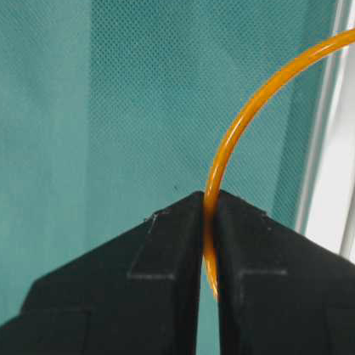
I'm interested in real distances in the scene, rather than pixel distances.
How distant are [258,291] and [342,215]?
0.141m

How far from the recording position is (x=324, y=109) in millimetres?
206

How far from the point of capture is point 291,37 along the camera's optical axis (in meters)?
0.216

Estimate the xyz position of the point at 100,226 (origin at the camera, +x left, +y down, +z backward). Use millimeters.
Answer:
(35, 23, -256)

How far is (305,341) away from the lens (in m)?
0.070

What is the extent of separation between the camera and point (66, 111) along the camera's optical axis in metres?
0.235

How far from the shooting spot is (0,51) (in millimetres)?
229

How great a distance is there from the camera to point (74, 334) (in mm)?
71

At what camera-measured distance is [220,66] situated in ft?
0.729

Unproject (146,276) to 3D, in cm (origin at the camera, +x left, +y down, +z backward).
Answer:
(0.5, 1.5, -8.6)

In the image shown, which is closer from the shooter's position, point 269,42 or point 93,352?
point 93,352

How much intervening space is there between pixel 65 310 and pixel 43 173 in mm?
177

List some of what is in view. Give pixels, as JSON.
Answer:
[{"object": "rubber", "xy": [215, 181]}]

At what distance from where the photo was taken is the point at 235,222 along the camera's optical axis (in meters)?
0.117

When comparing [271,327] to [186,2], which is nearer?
[271,327]

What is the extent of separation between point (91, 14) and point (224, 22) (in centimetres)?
5.2

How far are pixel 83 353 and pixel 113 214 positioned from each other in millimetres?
186

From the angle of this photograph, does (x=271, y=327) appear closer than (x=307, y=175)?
Yes
